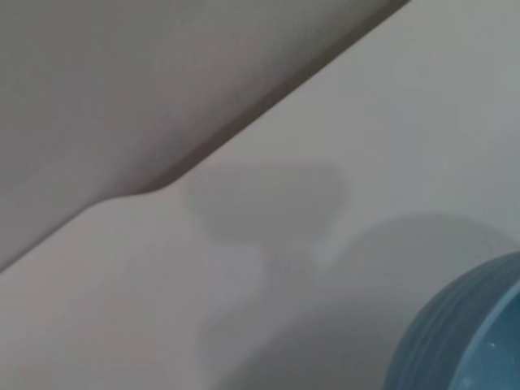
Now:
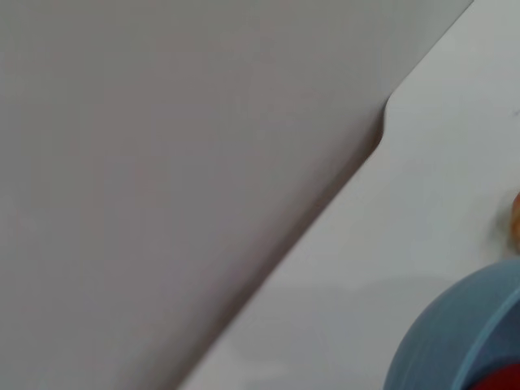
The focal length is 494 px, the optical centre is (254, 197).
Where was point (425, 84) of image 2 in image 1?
out of view
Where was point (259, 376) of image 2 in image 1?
[314, 161]
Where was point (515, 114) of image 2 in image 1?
out of view
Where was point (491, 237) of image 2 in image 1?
out of view
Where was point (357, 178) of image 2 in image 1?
out of view
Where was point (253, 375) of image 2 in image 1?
[307, 160]
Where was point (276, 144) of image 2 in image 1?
out of view
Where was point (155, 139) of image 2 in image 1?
out of view
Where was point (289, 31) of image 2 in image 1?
out of view
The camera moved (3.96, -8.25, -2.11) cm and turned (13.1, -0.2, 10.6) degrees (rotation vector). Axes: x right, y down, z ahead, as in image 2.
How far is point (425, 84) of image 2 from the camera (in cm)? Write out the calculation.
Same point in image 1: out of view, so can't triangulate
Depth by eye ≈ 45.3 cm
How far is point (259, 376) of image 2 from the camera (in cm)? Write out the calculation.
Same point in image 1: (314, 161)
Lens distortion: small
Corrected for the turn = (314, 161) rotated by (-13.1, 0.2, -10.6) degrees = (319, 263)
Shift in y = 263 − 376 = -113 px
Pixels from centre = 263 − 197 = 66 px
Depth = (focal length × move down − pixels from centre × move ahead) ÷ shift = (494 × (-8.25) − 66 × (-2.11)) ÷ (-113) = (-4075.5 − (-139.26)) ÷ (-113) = -3936.24 ÷ (-113) = 34.8 cm
